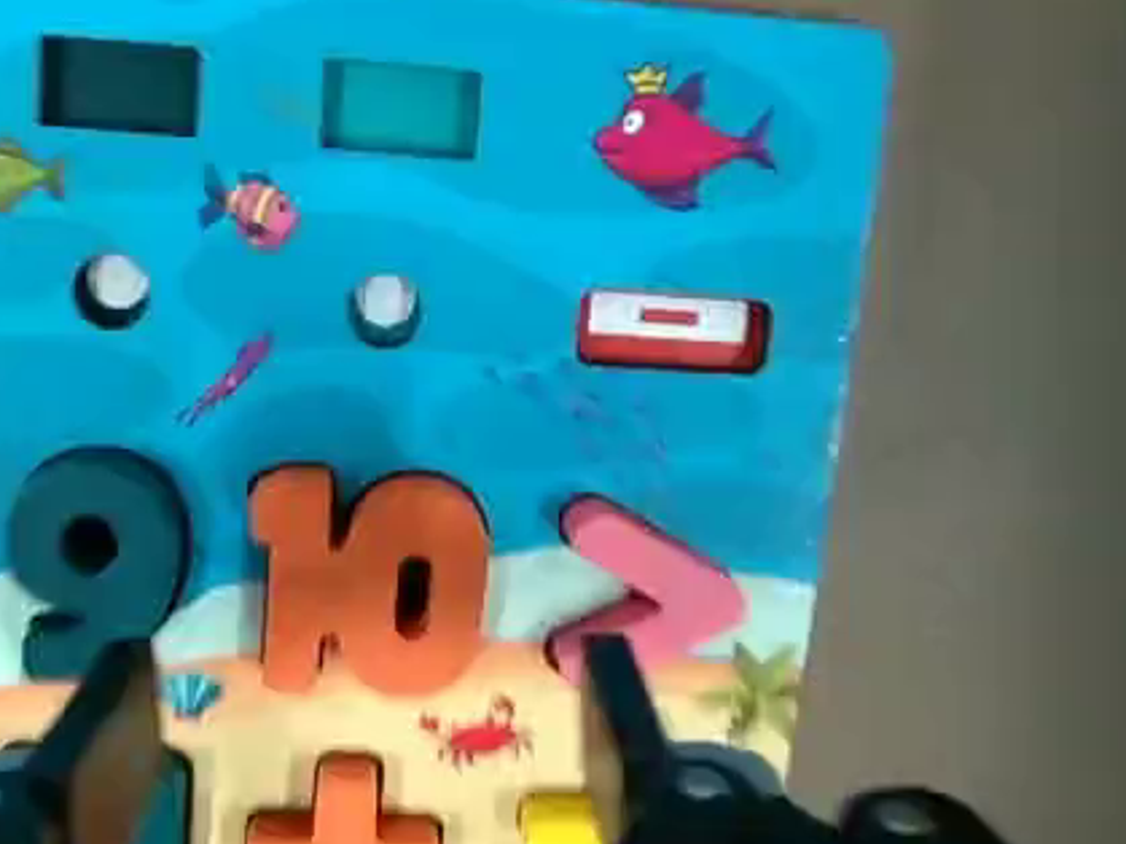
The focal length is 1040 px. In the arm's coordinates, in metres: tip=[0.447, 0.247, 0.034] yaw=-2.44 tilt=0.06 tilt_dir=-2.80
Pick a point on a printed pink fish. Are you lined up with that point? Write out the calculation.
Printed pink fish: pixel (259, 205)
Spot straight below the gripper: (376, 607)
Gap right in the picture: about -0.018 m
Gap up in the picture: about 0.067 m
Picture right, in the arm's axes = (cos(yaw), sin(yaw)) = (cos(-2.44), sin(-2.44)) = (-0.764, -0.645)
Picture up, in the arm's axes = (-sin(yaw), cos(yaw)) = (0.645, -0.764)
Move = gap right * picture right + gap up * picture up = -0.018 * (-0.764, -0.645) + 0.067 * (0.645, -0.764) = (0.057, -0.040) m
Target = tip + move = (0.447, 0.247) + (0.057, -0.040) = (0.504, 0.207) m
Distance to move = sqrt(0.057^2 + (-0.040)^2) = 0.070 m
Lined up (within 0.02 m)? 0.070 >= 0.02, so no
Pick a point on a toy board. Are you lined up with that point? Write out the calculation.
Toy board: pixel (361, 340)
Spot straight below the gripper: (376, 607)
Gap right in the picture: about -0.002 m
Gap up in the picture: about 0.045 m
Picture right, in the arm's axes = (cos(yaw), sin(yaw)) = (cos(-2.44), sin(-2.44)) = (-0.764, -0.645)
Picture up, in the arm's axes = (-sin(yaw), cos(yaw)) = (0.645, -0.764)
Move = gap right * picture right + gap up * picture up = -0.002 * (-0.764, -0.645) + 0.045 * (0.645, -0.764) = (0.031, -0.033) m
Target = tip + move = (0.447, 0.247) + (0.031, -0.033) = (0.478, 0.214) m
Distance to move = sqrt(0.031^2 + (-0.033)^2) = 0.045 m
Lined up (within 0.02 m)? 0.045 >= 0.02, so no
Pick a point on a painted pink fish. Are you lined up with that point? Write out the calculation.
Painted pink fish: pixel (659, 149)
Spot straight below the gripper: (376, 607)
Gap right in the picture: about 0.049 m
Gap up in the picture: about 0.076 m
Picture right, in the arm's axes = (cos(yaw), sin(yaw)) = (cos(-2.44), sin(-2.44)) = (-0.764, -0.645)
Picture up, in the arm's axes = (-sin(yaw), cos(yaw)) = (0.645, -0.764)
Move = gap right * picture right + gap up * picture up = 0.049 * (-0.764, -0.645) + 0.076 * (0.645, -0.764) = (0.012, -0.090) m
Target = tip + move = (0.447, 0.247) + (0.012, -0.090) = (0.459, 0.157) m
Distance to move = sqrt(0.012^2 + (-0.090)^2) = 0.091 m
Lined up (within 0.02 m)? 0.091 >= 0.02, so no
